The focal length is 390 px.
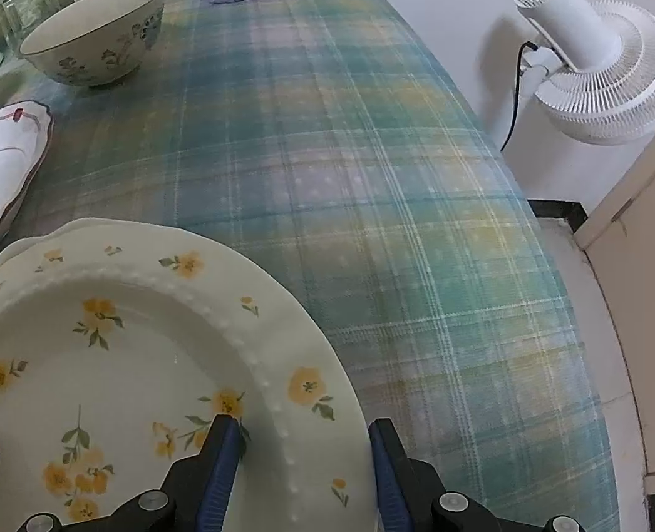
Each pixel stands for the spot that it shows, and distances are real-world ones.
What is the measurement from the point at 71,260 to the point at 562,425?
0.232 metres

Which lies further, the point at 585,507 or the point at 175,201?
the point at 175,201

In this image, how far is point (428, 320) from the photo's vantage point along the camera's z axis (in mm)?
173

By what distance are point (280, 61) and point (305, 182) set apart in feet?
0.457

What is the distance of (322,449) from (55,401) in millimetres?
114

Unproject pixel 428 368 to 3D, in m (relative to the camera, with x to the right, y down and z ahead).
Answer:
(0.045, 0.044, 0.161)

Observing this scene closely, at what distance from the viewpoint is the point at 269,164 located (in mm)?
216

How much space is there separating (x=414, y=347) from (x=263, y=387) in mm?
80

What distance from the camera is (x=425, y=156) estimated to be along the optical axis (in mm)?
228

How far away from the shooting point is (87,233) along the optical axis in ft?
0.456

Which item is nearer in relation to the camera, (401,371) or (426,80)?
(401,371)

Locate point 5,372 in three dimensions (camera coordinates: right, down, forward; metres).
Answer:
(-0.140, 0.040, 0.120)

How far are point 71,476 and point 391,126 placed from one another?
0.259 m

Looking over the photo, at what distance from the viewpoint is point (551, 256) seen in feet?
0.650

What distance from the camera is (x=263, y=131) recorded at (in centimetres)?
23.2

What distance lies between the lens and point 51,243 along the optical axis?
0.136 m

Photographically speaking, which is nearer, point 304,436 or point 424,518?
point 424,518

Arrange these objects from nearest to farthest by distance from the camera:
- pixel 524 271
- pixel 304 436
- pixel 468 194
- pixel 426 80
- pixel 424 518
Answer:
pixel 424 518 < pixel 304 436 < pixel 524 271 < pixel 468 194 < pixel 426 80

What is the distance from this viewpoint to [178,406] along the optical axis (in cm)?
12.5

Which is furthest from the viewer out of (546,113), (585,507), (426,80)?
(546,113)

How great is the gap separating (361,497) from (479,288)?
4.92 inches

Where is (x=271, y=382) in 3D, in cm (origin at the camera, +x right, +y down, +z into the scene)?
(-1.7, 3.5, 11.2)

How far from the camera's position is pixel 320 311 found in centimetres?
17.2
